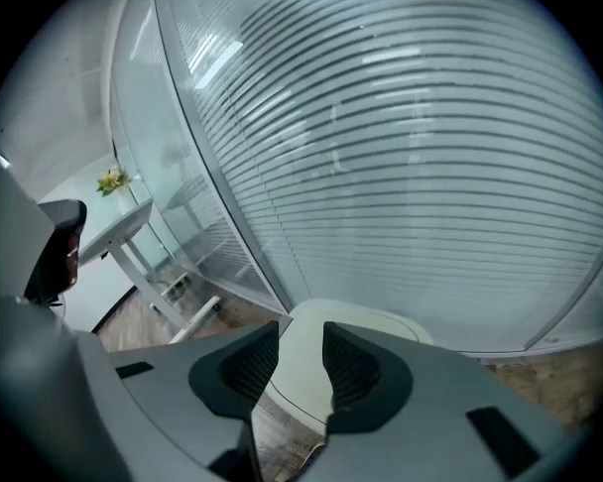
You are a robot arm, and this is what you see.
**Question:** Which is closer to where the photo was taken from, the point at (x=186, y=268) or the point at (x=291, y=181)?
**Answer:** point at (x=291, y=181)

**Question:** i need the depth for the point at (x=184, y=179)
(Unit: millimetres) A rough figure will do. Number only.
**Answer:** 458

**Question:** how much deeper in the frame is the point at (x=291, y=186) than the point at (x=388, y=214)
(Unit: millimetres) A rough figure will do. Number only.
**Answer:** 68

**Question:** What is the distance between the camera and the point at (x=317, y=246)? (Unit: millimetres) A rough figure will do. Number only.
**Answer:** 358

